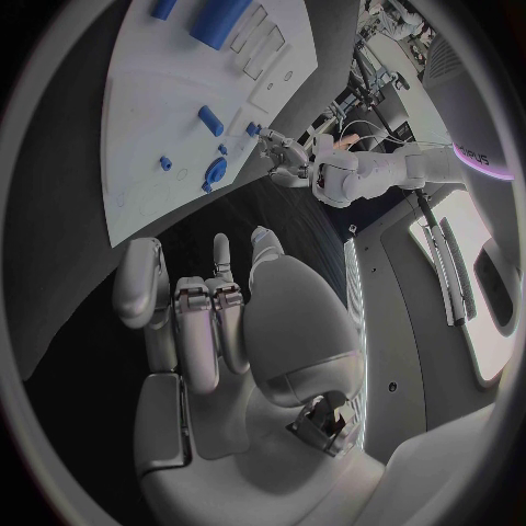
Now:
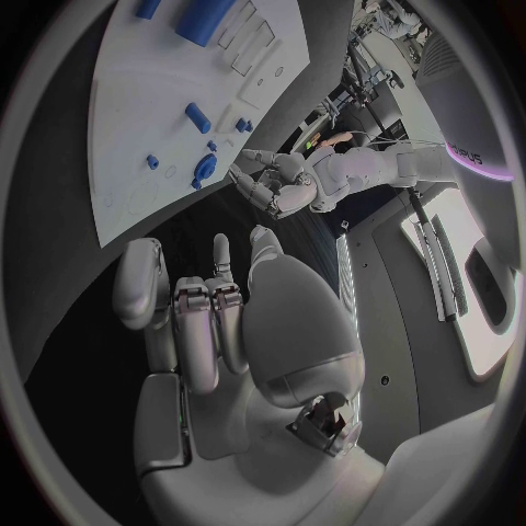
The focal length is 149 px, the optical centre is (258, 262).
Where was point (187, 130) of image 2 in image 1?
[200, 133]
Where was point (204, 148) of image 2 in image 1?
[215, 151]
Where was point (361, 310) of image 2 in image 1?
[369, 313]
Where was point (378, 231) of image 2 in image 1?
[386, 235]
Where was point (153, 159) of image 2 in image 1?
[166, 160]
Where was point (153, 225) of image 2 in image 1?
[165, 226]
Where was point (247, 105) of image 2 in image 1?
[257, 109]
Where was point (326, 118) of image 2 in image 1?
[332, 122]
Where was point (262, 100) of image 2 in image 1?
[271, 104]
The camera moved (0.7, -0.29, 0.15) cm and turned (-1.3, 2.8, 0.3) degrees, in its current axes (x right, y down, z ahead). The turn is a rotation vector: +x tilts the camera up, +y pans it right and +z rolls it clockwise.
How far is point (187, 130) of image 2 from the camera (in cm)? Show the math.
Match in image 1: (200, 133)
Lens distortion: too large to triangulate
Depth by eye ≈ 16.8 cm
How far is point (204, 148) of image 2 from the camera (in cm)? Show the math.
Match in image 1: (215, 151)
Lens distortion: too large to triangulate
Depth by eye ≈ 24.6 cm
